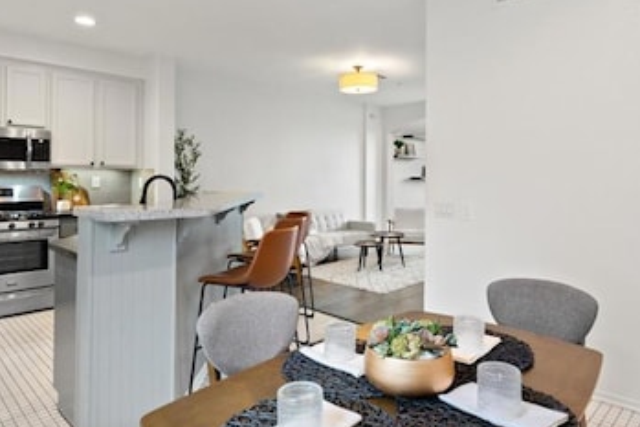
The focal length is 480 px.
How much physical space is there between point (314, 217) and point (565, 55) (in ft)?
17.3

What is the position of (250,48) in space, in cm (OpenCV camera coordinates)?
(-76, -182, 515)

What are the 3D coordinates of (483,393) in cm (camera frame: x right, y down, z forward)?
(41, 45, 120)

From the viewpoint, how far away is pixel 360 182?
890cm

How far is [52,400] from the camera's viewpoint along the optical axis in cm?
286

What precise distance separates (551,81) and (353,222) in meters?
5.60

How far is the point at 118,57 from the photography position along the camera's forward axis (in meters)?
5.25

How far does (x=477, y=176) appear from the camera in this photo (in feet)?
10.4

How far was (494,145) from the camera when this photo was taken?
3.08 meters

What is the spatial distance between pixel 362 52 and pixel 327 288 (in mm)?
2754

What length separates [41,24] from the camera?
4.32 meters

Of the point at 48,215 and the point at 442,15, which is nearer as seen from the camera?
the point at 442,15

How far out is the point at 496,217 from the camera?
3088mm

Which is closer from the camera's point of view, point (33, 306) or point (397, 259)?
point (33, 306)

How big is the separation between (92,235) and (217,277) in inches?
32.3

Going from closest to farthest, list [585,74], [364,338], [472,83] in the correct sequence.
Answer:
[364,338], [585,74], [472,83]

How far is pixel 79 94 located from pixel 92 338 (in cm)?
369

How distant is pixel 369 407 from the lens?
1220 mm

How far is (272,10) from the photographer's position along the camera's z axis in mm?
3968

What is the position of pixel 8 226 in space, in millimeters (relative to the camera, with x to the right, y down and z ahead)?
(-2868, 107, 4453)

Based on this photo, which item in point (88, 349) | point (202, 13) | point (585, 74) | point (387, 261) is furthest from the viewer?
point (387, 261)

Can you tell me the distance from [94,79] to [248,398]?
4.87 metres
